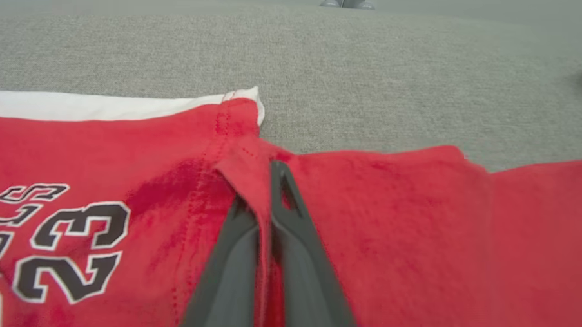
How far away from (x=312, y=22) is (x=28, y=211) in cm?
22.0

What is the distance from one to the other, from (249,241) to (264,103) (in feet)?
0.363

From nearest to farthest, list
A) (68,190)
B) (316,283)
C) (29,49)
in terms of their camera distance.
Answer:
(316,283), (68,190), (29,49)

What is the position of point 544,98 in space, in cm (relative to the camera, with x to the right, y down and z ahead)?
(16.0, -4.2, 21.1)

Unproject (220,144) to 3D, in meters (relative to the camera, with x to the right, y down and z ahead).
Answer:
(-0.028, -0.008, 0.124)

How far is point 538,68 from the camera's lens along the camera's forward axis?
0.776 feet

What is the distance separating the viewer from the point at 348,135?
165 mm

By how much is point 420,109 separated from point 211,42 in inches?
5.47

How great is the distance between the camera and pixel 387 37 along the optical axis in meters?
0.240

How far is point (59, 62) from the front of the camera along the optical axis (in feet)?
0.586

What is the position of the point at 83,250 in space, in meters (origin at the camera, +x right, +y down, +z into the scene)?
(-0.069, 0.029, 0.098)

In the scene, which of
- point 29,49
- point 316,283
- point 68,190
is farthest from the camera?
point 29,49

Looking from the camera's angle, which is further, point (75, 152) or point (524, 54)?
point (524, 54)

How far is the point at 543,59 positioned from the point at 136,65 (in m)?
0.293

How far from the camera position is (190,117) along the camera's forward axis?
0.438 ft

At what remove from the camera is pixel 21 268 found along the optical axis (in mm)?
90

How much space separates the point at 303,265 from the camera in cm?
6.9

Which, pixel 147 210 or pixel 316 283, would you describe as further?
pixel 147 210

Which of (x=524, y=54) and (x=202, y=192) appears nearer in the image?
(x=202, y=192)

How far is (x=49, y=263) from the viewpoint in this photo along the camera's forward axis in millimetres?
94

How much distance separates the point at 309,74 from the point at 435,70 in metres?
0.086

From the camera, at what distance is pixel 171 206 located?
4.55 inches
